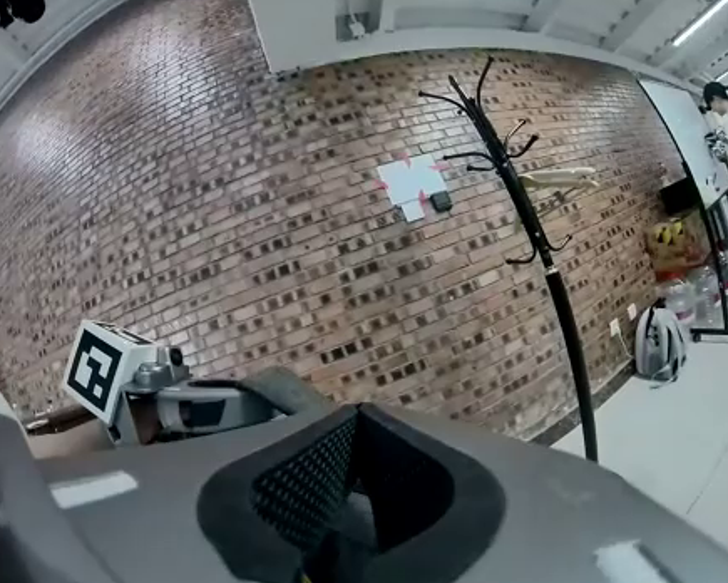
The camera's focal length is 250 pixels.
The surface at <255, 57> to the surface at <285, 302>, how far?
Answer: Roughly 1523 mm.
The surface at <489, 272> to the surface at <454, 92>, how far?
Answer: Roughly 1063 mm.
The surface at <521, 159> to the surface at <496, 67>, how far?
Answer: Roughly 760 mm.
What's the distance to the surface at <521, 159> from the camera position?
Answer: Roughly 1179 mm.
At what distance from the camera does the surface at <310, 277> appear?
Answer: Roughly 1074 mm.
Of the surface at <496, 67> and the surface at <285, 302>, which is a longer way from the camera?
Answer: The surface at <496, 67>.
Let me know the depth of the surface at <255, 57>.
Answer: Roughly 1140 mm.
